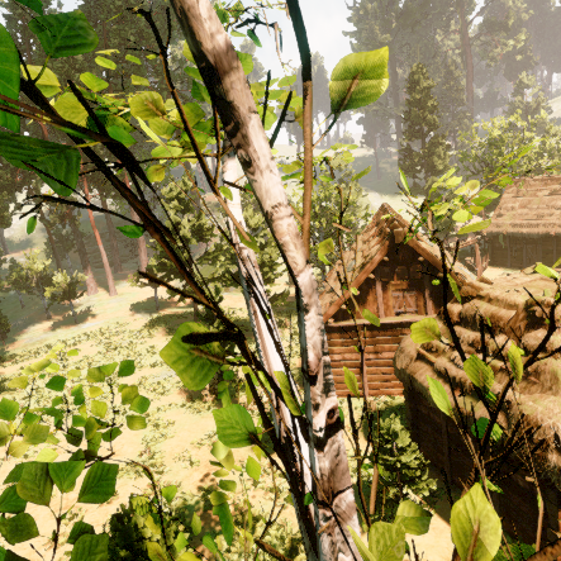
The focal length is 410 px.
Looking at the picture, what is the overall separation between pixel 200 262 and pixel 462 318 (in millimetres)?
22075

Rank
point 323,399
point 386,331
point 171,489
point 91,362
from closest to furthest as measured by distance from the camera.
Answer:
1. point 323,399
2. point 171,489
3. point 386,331
4. point 91,362

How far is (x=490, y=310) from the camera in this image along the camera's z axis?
39.6ft

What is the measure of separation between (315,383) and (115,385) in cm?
2643

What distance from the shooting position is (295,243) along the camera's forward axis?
49.1 inches

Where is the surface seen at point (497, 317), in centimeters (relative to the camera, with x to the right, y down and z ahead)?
(618, 103, 1177)

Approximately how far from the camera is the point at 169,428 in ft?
65.0

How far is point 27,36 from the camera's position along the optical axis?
134ft

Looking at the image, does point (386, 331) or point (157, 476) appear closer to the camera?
point (157, 476)

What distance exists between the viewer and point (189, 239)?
28.9 meters

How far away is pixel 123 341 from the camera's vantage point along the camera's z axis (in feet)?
101

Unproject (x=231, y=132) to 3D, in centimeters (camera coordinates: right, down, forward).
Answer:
(-14, -43, 114)

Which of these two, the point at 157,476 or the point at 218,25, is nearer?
the point at 218,25

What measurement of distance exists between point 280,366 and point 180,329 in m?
1.15

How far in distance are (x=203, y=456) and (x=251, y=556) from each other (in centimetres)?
564

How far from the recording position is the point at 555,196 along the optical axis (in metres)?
35.4

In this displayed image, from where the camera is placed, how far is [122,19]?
157 ft

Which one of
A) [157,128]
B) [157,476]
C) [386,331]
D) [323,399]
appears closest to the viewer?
[323,399]

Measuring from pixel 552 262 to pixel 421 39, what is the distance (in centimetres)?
6152

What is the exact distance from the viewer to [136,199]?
100 cm

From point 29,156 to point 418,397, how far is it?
50.7 feet

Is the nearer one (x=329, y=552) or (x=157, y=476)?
(x=329, y=552)

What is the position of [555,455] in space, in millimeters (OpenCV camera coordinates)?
(6070, 3844, 9285)
